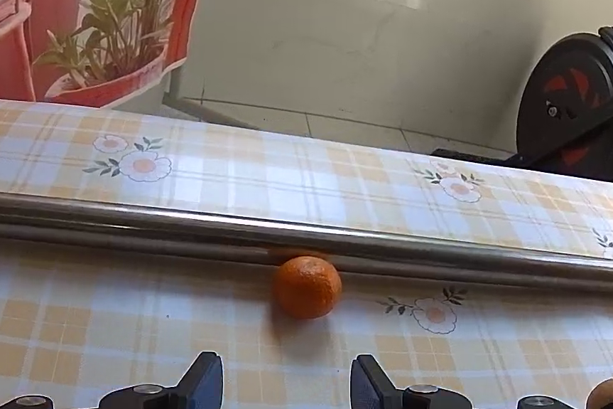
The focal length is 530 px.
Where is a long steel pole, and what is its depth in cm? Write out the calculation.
Pixel: (172, 232)
Endpoints: (256, 263), (260, 218)
Size in the image = sqrt((260 - 256)^2 + (263 - 218)^2) = 45 px
Physical size: about 2.6 cm
Distance from the camera = focal length * physical size / size in the image = 530 * 2.6 / 45 = 30.6 cm
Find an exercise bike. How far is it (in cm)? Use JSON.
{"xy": [595, 107], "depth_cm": 104.5}
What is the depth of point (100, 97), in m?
0.94
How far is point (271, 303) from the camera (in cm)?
30.6
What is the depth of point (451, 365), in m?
0.30
